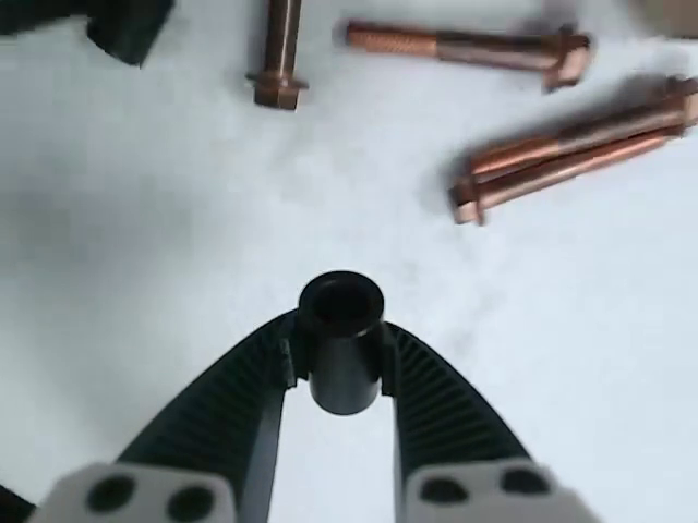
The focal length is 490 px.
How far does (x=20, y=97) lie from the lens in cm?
17.4

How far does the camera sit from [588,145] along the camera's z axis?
168 mm

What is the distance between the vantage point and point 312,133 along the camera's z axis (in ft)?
0.586

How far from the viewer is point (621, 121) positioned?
163 millimetres

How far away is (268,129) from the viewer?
7.01 inches

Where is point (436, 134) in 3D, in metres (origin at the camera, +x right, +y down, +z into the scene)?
(0.028, -0.046, 0.178)

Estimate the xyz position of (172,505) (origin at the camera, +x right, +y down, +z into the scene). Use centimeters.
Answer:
(-2.7, 3.5, 7.1)

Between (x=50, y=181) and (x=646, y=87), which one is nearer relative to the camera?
(x=646, y=87)

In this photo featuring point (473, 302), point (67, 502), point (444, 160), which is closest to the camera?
point (67, 502)

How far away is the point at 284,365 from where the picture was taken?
11.6cm

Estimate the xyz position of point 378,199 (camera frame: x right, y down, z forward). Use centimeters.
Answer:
(0.8, -2.4, 19.0)

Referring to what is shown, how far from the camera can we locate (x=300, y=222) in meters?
0.195

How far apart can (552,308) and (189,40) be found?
17.4cm

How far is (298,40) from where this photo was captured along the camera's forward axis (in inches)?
6.43

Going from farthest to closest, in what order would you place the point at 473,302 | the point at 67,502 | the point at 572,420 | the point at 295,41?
the point at 572,420 → the point at 473,302 → the point at 295,41 → the point at 67,502

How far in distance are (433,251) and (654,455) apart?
162 mm

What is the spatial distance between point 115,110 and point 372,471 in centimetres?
20.1

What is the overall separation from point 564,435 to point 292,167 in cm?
18.3

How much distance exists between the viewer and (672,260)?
7.89 inches

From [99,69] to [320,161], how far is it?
8.1 cm

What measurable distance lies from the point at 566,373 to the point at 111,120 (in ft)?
0.708

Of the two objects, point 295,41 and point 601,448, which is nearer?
point 295,41

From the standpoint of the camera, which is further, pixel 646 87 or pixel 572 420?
pixel 572 420
